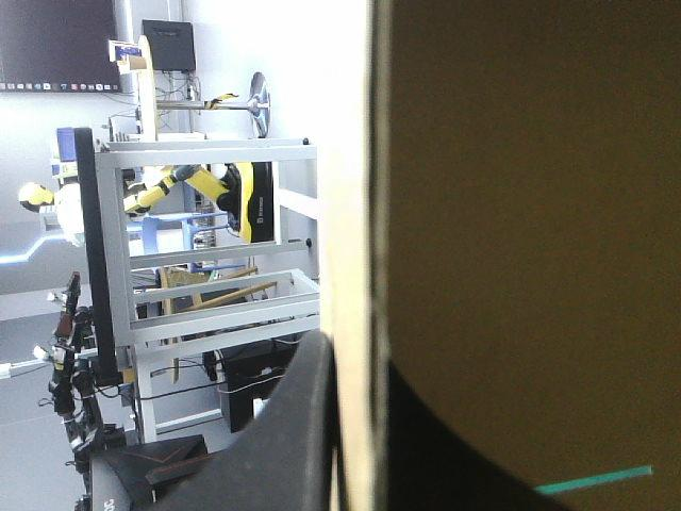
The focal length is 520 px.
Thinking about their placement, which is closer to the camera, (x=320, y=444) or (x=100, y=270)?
(x=320, y=444)

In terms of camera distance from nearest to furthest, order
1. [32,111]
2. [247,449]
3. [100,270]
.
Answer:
[247,449], [100,270], [32,111]

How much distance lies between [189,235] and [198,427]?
1408mm

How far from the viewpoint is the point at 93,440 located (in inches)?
75.94

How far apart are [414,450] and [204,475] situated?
0.027 m

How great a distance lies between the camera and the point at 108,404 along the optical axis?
2169 mm

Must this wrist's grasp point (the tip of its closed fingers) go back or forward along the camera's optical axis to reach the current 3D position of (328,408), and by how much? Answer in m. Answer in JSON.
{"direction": "back", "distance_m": 0.033}

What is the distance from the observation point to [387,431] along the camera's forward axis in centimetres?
7.6

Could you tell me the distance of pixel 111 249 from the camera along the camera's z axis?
5.211ft

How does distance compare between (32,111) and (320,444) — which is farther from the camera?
(32,111)

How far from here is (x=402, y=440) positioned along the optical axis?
0.242ft

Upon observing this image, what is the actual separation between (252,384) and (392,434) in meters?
2.384

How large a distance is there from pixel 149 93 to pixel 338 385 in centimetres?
347.5

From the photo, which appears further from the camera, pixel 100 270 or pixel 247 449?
pixel 100 270

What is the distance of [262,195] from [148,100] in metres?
0.974

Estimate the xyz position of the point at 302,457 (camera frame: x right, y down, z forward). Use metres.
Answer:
(-0.004, 0.030, 0.070)

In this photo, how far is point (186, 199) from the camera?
360.1 cm

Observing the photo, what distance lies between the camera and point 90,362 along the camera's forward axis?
1910mm

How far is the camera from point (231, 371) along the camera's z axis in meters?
2.299

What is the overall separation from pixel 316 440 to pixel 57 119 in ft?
13.183

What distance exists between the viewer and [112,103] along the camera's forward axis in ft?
12.062

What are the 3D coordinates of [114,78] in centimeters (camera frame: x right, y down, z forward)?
(-153.4, -104.5, 366.5)

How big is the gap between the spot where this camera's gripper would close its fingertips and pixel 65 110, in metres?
3.984

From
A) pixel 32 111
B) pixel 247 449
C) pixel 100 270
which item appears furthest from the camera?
pixel 32 111

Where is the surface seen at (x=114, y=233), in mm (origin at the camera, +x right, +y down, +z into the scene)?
(-665, 13, 1584)

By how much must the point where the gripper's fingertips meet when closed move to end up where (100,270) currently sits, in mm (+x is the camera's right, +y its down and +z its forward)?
(-700, 92, 1448)
